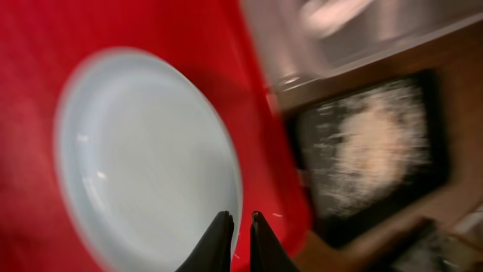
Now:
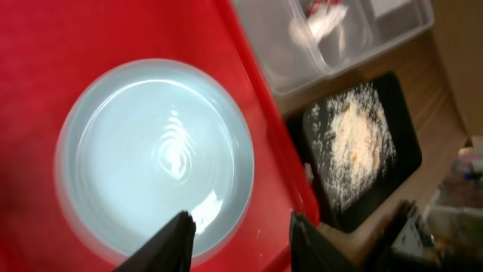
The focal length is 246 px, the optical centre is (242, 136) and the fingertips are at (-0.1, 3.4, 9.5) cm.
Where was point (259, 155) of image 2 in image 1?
[249, 155]
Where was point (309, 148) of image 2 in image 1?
[302, 152]
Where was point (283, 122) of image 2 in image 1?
[280, 119]
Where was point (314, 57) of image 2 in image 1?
[309, 55]
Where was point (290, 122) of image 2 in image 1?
[287, 121]
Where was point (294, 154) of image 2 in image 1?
[288, 157]
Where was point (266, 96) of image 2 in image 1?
[261, 90]
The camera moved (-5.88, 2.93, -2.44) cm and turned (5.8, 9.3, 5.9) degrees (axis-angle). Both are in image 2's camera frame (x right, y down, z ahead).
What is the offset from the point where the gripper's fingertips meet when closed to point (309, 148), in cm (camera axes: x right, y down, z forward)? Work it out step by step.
Same point in image 1: (302, 152)
Lens distortion: small
Corrected for the turn = (302, 152) rotated by (-5.8, -9.3, -5.9) degrees = (264, 172)
Shift in x = 264 - 309 = -45 px
Pixels from centre = 264 - 242 = 22 px
Depth = (focal length * move right - pixels from centre * move ahead) / shift = (246 * (-5.88) - 22 * (-2.44)) / (-45) = (-1446.48 - (-53.68)) / (-45) = -1392.8 / (-45) = 31.0 cm
Right of the camera = (x - centre x) * depth / focal length = (309 - 242) * 31.0 / 246 = 8.4 cm
Down from the camera = (y - centre y) * depth / focal length = (148 - 136) * 31.0 / 246 = 1.5 cm
From the fingertips = (right, down, depth) - fingertips = (8.4, 1.5, 31.0) - (-0.1, 3.4, 9.5) = (8.5, -1.9, 21.5) cm
Between the fingers? no
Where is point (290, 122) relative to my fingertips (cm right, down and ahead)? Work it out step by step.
Same point in image 1: (287, 121)
Lens distortion: small
Corrected for the turn = (287, 121) rotated by (-5.8, -9.3, -5.9) degrees = (246, 144)
Shift in x = 246 - 290 = -44 px
Pixels from centre = 246 - 242 = 4 px
Depth = (focal length * move right - pixels from centre * move ahead) / shift = (246 * (-5.88) - 4 * (-2.44)) / (-44) = (-1446.48 - (-9.76)) / (-44) = -1436.72 / (-44) = 32.7 cm
Right of the camera ~ 6.5 cm
Down from the camera ~ -2.0 cm
From the fingertips = (right, down, depth) - fingertips = (6.5, -2.0, 32.7) - (-0.1, 3.4, 9.5) = (6.6, -5.4, 23.2) cm
Between the fingers? no
